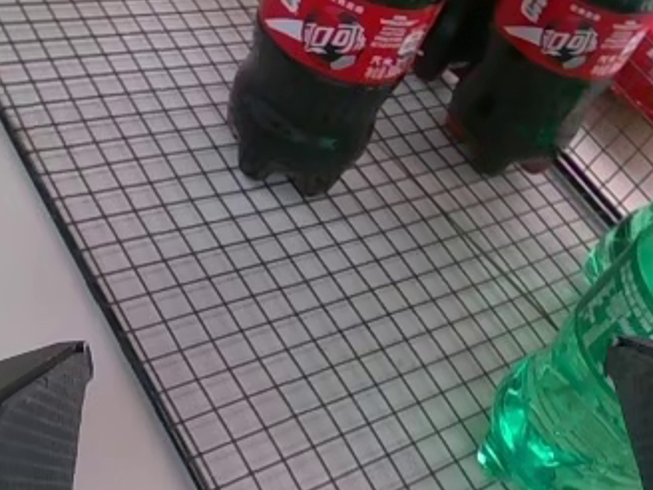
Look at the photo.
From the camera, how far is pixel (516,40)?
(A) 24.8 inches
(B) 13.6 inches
B
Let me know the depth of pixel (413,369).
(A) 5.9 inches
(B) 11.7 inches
B
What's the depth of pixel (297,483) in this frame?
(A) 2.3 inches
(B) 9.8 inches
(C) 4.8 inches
B
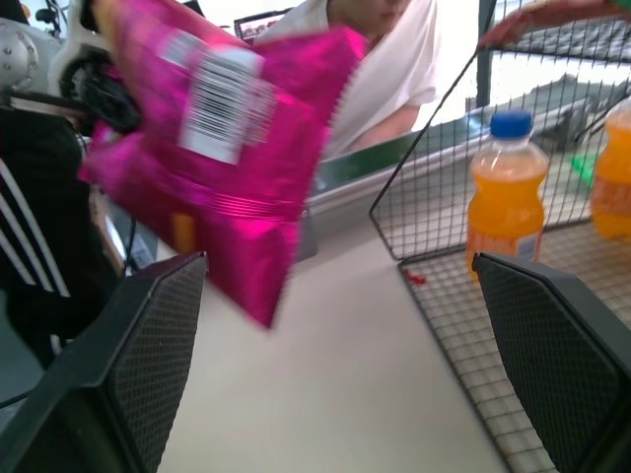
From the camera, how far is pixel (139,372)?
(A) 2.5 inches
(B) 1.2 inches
A
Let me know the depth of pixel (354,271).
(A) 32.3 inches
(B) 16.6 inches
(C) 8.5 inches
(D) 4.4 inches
B
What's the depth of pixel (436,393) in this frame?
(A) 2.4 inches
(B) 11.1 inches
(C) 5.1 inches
B
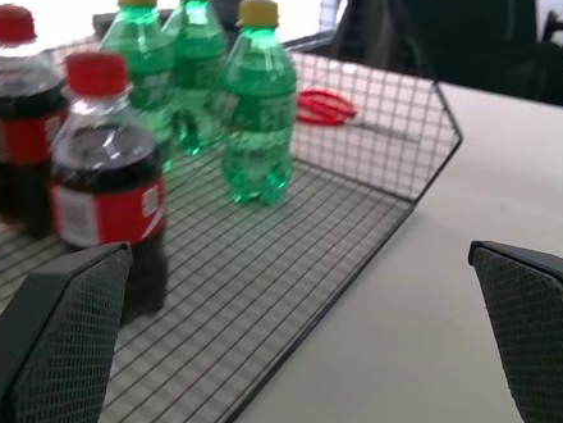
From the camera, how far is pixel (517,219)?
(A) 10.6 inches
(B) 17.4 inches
B
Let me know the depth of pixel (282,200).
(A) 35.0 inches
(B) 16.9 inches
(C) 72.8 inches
B
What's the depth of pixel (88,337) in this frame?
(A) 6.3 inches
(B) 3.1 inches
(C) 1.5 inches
B
